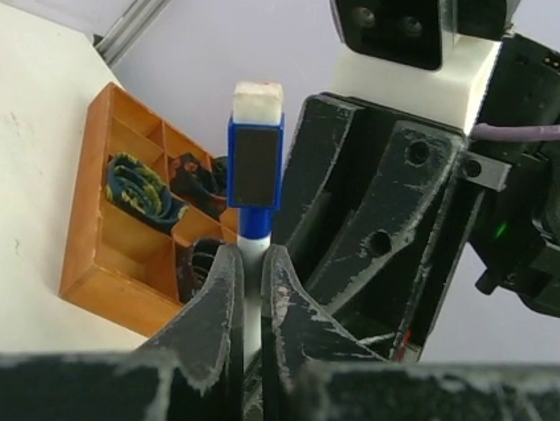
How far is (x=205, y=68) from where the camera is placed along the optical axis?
83.4 cm

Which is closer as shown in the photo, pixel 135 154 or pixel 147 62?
pixel 135 154

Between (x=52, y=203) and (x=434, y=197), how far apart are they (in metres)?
0.420

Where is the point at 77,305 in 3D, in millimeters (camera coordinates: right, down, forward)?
(-170, 79, 429)

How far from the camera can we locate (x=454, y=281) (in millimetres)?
709

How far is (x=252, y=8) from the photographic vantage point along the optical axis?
2.629 ft

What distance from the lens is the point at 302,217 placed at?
181mm

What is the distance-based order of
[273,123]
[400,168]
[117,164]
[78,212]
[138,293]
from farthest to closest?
[117,164]
[78,212]
[138,293]
[400,168]
[273,123]

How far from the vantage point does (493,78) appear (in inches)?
9.15

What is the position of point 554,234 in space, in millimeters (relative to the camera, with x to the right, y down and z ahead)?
(134, 12, 255)

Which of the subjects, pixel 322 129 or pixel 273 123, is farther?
pixel 322 129

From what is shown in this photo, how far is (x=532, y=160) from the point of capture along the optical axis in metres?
0.250

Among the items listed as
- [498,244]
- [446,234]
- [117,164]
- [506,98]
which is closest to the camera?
[446,234]

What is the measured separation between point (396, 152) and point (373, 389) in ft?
0.485

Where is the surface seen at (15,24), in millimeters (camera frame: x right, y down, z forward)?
(-356, -250, 670)

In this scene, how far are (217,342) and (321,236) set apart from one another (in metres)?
0.112

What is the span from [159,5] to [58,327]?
0.629 m

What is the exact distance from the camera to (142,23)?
2.824 ft

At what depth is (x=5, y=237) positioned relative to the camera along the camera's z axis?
41.7cm

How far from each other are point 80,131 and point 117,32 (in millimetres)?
324

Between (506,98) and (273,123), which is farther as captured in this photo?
(506,98)

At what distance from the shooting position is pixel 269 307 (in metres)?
0.100
